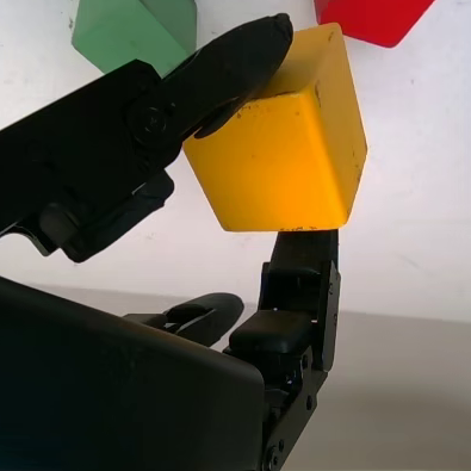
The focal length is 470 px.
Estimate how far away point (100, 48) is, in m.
0.251
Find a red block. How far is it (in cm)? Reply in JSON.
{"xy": [376, 0], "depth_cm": 22.1}
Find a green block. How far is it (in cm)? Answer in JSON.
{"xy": [137, 14], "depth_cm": 23.3}
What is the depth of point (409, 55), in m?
0.314
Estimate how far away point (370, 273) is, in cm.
66.4
